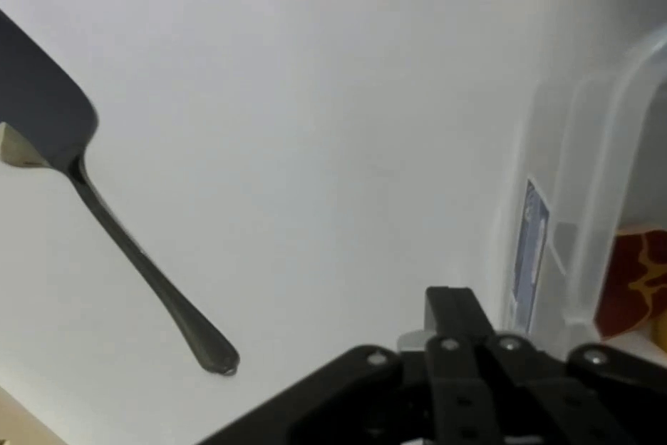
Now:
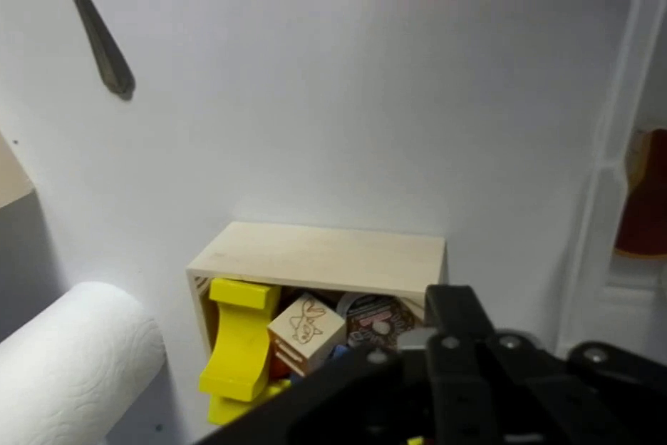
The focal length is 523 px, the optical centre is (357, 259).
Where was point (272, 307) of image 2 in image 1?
out of view
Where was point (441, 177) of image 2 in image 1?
hidden
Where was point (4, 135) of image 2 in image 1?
out of view
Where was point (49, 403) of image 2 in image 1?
out of view
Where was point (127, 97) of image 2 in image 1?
[229, 371]
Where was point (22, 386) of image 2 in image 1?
out of view
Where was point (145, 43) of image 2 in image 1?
[247, 316]
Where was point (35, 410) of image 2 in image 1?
out of view
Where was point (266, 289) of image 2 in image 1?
out of view
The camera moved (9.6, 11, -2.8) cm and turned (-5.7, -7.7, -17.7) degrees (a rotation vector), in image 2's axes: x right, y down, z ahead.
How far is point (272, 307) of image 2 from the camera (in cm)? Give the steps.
Same point in image 1: out of view, so can't triangulate
Estimated depth ≈ 32.2 cm
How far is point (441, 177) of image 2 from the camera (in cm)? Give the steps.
Same point in image 1: hidden, so can't triangulate
Estimated depth ≈ 28.9 cm
